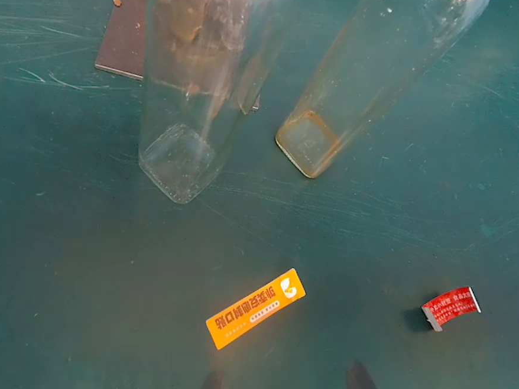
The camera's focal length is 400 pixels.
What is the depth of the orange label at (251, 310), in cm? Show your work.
Real size ~ 7.4 cm
Endpoints: (211, 335), (300, 282)
Size in pixels = sqrt((300 - 211)**2 + (335 - 282)**2) = 104 px
Distance from the camera = focal length * real size / size in pixels = 400 * 7.4 / 104 = 28.5 cm
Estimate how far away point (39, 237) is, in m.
0.267
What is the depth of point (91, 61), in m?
0.327
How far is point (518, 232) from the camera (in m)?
0.412
